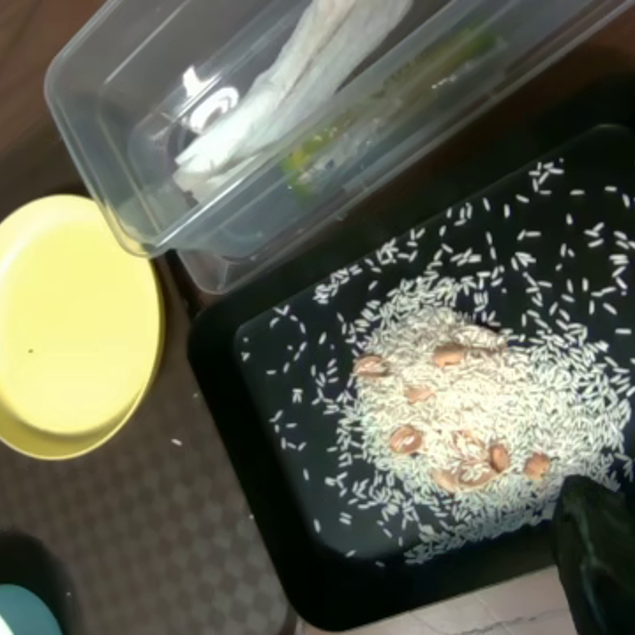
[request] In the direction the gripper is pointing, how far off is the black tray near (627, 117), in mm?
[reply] 220 millimetres
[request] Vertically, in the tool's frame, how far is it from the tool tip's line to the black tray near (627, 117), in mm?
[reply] up 44 millimetres
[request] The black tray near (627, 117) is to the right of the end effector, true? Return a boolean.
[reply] true
